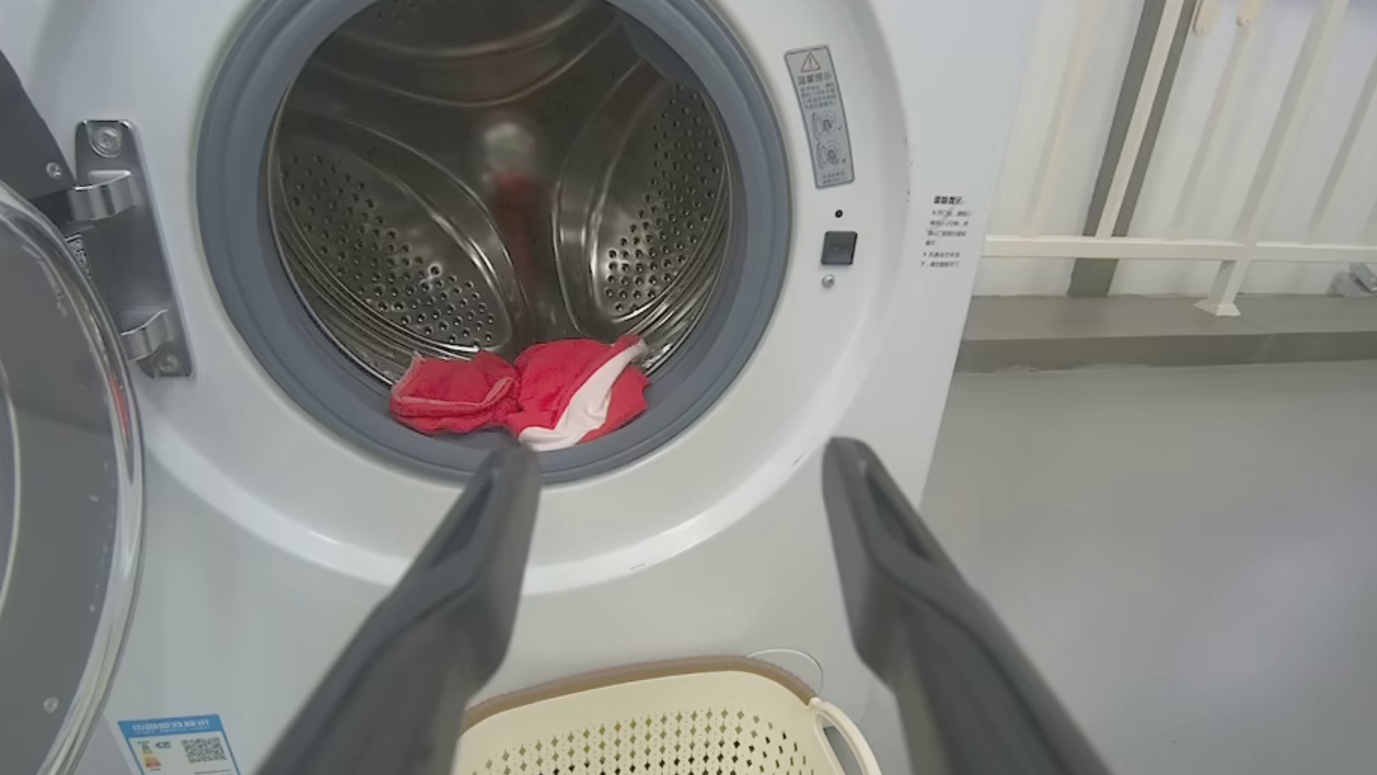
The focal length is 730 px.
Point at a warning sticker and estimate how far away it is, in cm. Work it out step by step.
Position in the image: (815, 79)
Opposite edges: (807, 49), (838, 184)
Span in pixels = sqrt((838 - 807)**2 + (184 - 49)**2) = 139 px
Real span ~ 8.2 cm
Depth = focal length * real span / span in pixels = 730 * 8.2 / 139 = 43.1 cm
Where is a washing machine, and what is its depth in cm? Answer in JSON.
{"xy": [139, 41], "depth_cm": 35.3}
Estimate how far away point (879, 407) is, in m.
0.522
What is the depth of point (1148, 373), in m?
1.552
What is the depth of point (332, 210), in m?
0.757
